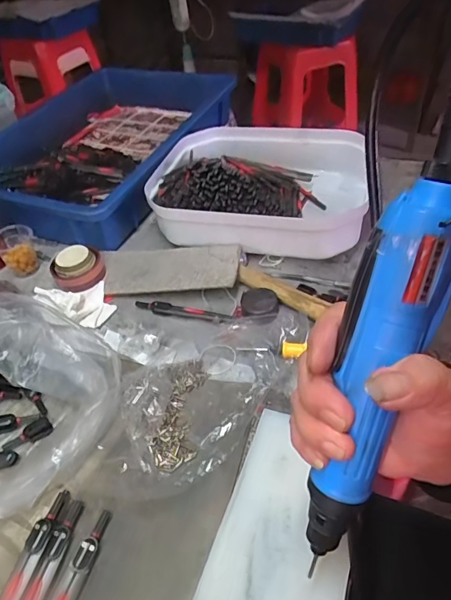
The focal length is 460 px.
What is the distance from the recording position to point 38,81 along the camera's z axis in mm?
2085

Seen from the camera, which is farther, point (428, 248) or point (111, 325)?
point (111, 325)

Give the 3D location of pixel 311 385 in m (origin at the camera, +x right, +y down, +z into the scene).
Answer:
(0.043, 0.043, 0.226)

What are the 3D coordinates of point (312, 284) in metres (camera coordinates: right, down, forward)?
(0.098, -0.018, 0.514)

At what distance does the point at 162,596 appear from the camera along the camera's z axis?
303 millimetres

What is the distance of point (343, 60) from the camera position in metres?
1.90

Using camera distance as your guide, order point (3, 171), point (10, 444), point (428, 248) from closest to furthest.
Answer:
point (428, 248) → point (10, 444) → point (3, 171)

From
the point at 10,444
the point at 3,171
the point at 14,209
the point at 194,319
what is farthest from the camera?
the point at 3,171

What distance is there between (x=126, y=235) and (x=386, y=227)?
48.6 cm

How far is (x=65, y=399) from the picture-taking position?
426 mm

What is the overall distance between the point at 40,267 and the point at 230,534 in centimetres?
42.4

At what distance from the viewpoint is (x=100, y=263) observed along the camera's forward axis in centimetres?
55.5

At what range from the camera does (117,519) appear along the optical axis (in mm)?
339

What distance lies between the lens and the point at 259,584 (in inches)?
11.67

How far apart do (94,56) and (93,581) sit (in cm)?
232.9

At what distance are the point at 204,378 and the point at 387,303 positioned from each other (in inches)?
10.36

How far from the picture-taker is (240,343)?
0.46m

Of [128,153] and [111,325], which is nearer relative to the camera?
[111,325]

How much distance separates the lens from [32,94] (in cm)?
219.7

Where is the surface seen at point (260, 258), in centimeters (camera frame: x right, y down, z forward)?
(4.2, -5.0, 55.3)

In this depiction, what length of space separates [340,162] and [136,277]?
1.075ft

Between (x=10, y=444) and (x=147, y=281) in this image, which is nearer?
(x=10, y=444)

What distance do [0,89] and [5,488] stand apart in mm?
685
